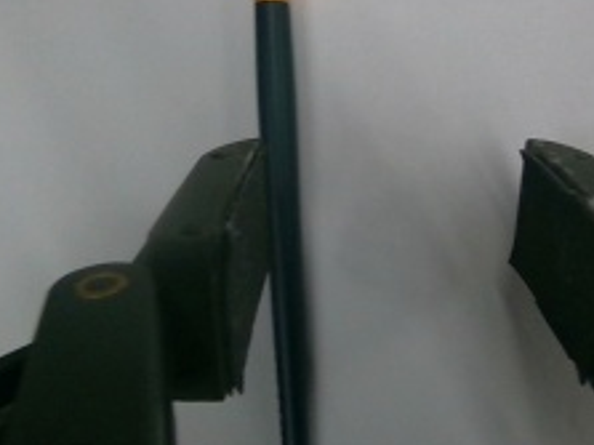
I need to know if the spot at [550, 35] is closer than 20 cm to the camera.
Yes.
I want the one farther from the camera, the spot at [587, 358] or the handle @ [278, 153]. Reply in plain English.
The handle @ [278, 153] is more distant.
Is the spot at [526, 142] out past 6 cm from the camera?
Yes.
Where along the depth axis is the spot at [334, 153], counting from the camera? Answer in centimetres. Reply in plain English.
Roughly 12.5 cm from the viewpoint.
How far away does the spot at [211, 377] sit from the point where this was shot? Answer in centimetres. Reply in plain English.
7.9 cm.
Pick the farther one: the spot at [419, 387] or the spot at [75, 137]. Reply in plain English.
My answer is the spot at [75, 137].
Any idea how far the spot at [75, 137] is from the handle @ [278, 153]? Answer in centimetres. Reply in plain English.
Straight line: 5.2 cm.
